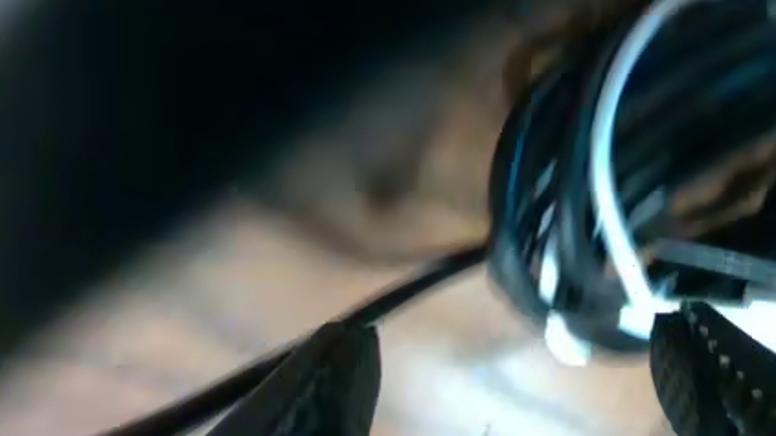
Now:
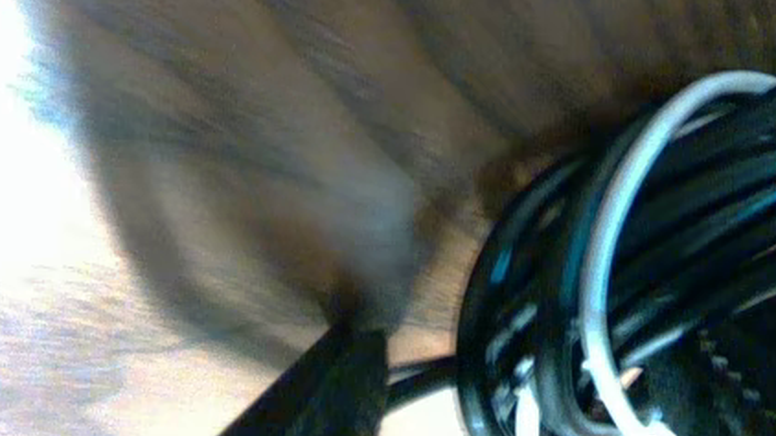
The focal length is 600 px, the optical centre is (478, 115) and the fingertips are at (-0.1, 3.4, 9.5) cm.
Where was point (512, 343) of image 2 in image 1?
[535, 202]
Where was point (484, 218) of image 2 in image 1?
[506, 103]
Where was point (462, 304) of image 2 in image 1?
[489, 187]
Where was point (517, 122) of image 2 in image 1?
[532, 22]
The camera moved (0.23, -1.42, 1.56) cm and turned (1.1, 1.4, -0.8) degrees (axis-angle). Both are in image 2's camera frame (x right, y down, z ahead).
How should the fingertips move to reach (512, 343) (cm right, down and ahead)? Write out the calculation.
Match in image 1: (535, 202)
Lens distortion: small
Corrected for the turn = (535, 202) rotated by (-1.1, -1.4, 0.8) degrees = (519, 214)
Disparity in y = 214 - 343 = -129 px
Pixels from centre = 214 - 115 = 99 px
Depth = (focal length * move down - pixels from centre * move ahead) / disparity = (600 * (-1.42) - 99 * 1.56) / (-129) = (-852 - 154.44) / (-129) = -1006.44 / (-129) = 7.8 cm
Right of the camera = (x - centre x) * depth / focal length = (512 - 478) * 7.8 / 600 = 0.4 cm
Down from the camera = (y - centre y) * depth / focal length = (343 - 115) * 7.8 / 600 = 3.0 cm
From the fingertips = (right, down, depth) - fingertips = (0.4, 3.0, 7.8) - (-0.1, 3.4, 9.5) = (0.5, -0.4, -1.7) cm
Between the fingers? maybe
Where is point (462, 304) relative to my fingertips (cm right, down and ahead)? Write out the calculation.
Match in image 1: (489, 187)
Lens distortion: small
Corrected for the turn = (489, 187) rotated by (-1.1, -1.4, 0.8) degrees = (473, 199)
Disparity in y = 199 - 304 = -105 px
Pixels from centre = 199 - 115 = 84 px
Depth = (focal length * move down - pixels from centre * move ahead) / disparity = (600 * (-1.42) - 84 * 1.56) / (-105) = (-852 - 131.04) / (-105) = -983.04 / (-105) = 9.4 cm
Right of the camera = (x - centre x) * depth / focal length = (462 - 478) * 9.4 / 600 = -0.3 cm
Down from the camera = (y - centre y) * depth / focal length = (304 - 115) * 9.4 / 600 = 3.0 cm
From the fingertips = (right, down, depth) - fingertips = (-0.3, 3.0, 9.4) - (-0.1, 3.4, 9.5) = (-0.2, -0.4, -0.1) cm
Between the fingers? yes
